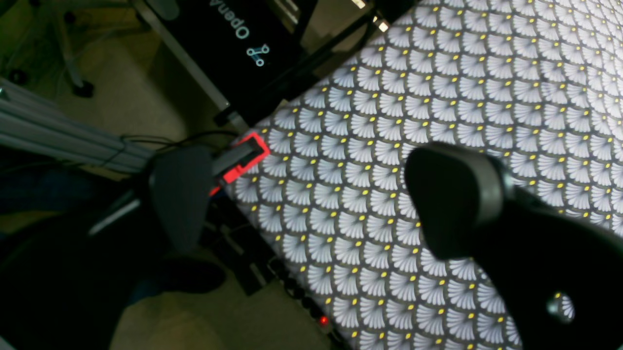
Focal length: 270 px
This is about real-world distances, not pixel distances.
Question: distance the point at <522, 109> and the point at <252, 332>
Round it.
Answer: 1.06 m

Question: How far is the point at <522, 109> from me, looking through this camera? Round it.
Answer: 0.29 m

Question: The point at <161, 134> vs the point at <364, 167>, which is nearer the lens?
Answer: the point at <364, 167>

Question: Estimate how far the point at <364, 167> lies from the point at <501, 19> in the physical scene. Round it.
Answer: 0.24 m

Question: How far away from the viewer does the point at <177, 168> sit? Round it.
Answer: 0.08 m

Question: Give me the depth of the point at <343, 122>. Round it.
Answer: 0.29 m

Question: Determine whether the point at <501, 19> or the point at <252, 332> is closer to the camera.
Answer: the point at <501, 19>

